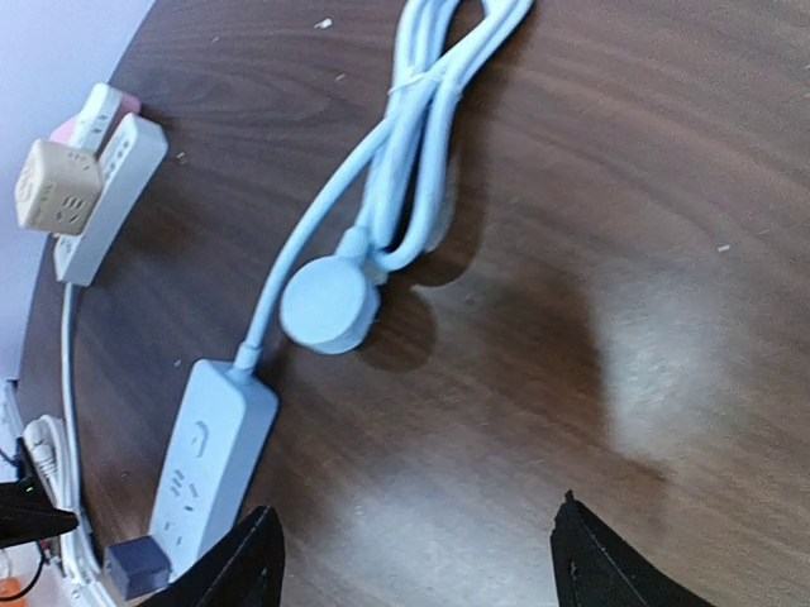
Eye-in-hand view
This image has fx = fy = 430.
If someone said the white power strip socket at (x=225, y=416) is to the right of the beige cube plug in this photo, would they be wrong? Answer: no
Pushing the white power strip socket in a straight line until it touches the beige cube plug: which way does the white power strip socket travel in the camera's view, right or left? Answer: left
